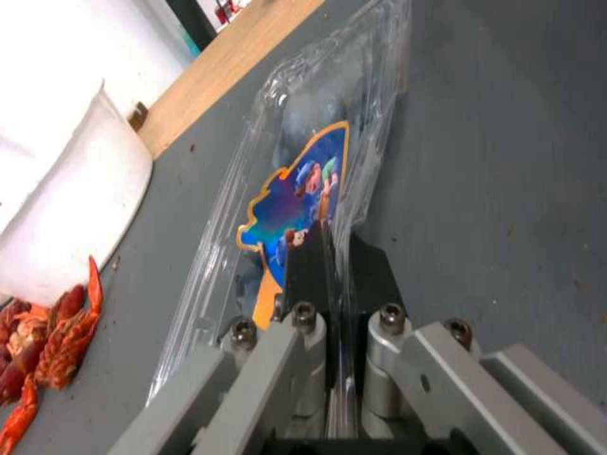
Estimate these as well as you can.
Input: Compare the depth of pixel (54, 303) and pixel (404, 281). Which is farther?
Output: pixel (54, 303)
Input: Depth check: which is nearer the camera, pixel (49, 36) or pixel (76, 346)?
Output: pixel (76, 346)
Input: If I drew a straight line from pixel (49, 36) to pixel (76, 346), how long would it be? No need to be exact.
Output: 17 in
Input: Pixel (291, 265) nearer to the lens than pixel (301, 196)? Answer yes or no.
Output: yes
Input: the camera and pixel (74, 338) less than 8 in apart? Answer yes or no.
Output: no
Input: Determine the distance from pixel (291, 265) to pixel (74, 338). No need to be exact.
Output: 10 in
